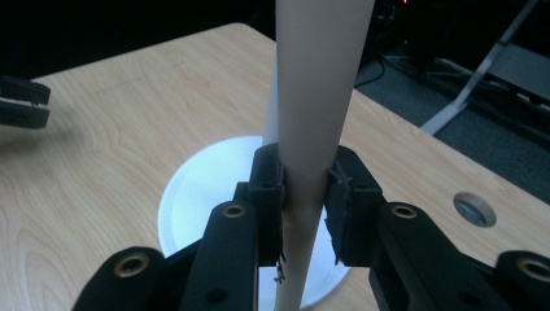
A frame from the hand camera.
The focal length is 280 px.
What's the camera depth reading for point (513, 153) in cm? Answer: 131.3 centimetres.
Distance, point (501, 132) to point (14, 261) in cm? Answer: 181.2 centimetres.
Along the viewing direction, how far away is point (374, 130) in cm? Answer: 42.2 centimetres.
